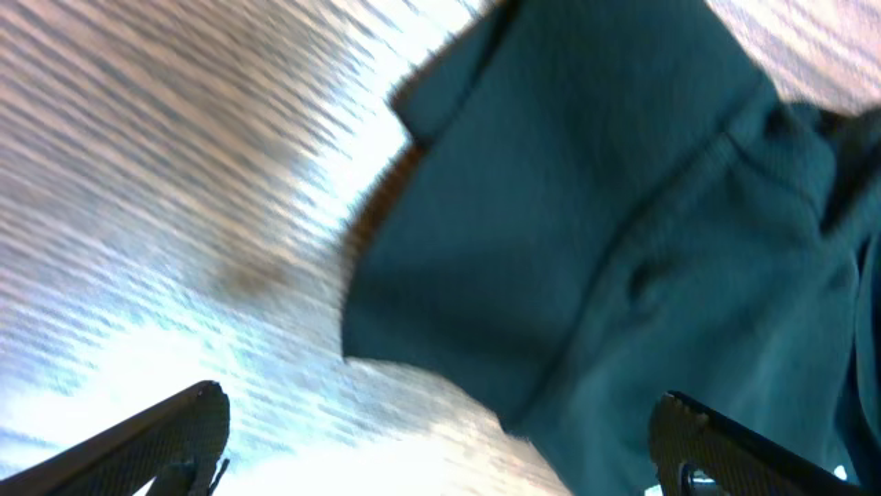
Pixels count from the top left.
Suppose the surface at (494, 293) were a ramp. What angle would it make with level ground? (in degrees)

5

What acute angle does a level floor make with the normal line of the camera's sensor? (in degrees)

69

